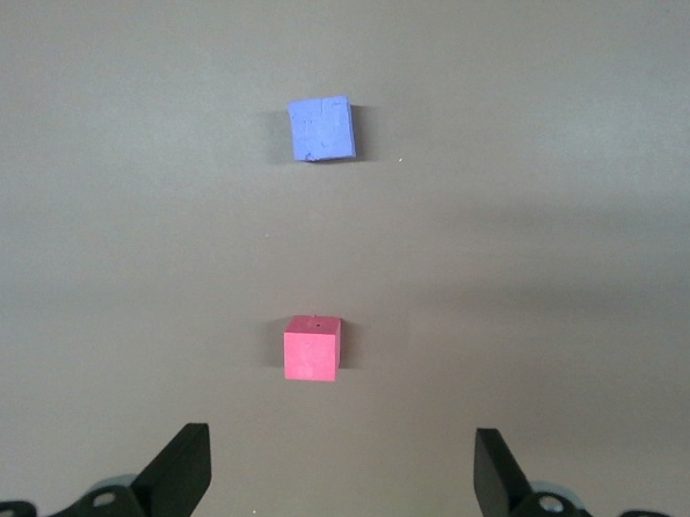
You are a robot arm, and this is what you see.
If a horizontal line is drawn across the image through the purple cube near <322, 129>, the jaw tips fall below it.
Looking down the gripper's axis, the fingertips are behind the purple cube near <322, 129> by 314mm.
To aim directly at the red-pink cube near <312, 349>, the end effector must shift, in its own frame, down.
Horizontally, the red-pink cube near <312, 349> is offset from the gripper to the left.
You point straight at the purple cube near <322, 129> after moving 40mm to the left and 193mm up.
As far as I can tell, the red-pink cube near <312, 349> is 521mm from the camera.
